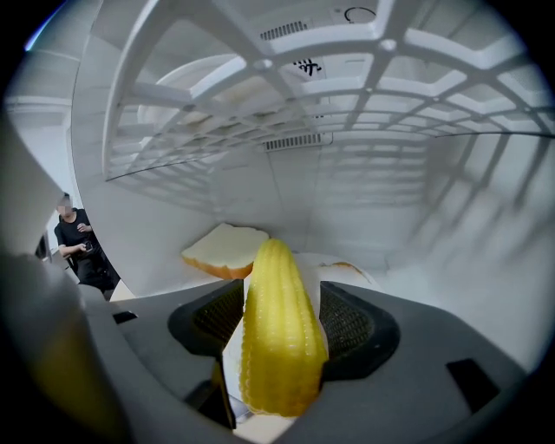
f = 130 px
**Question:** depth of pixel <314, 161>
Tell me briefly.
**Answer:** The camera sees pixel <314, 161> at a depth of 149 mm.

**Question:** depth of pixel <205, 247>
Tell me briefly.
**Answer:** The camera sees pixel <205, 247> at a depth of 189 mm.

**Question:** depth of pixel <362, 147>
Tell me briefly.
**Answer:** The camera sees pixel <362, 147> at a depth of 120 mm.

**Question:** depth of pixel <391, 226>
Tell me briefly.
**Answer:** The camera sees pixel <391, 226> at a depth of 133 mm.

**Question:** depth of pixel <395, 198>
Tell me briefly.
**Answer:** The camera sees pixel <395, 198> at a depth of 121 mm.

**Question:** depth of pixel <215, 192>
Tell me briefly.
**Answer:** The camera sees pixel <215, 192> at a depth of 233 mm.

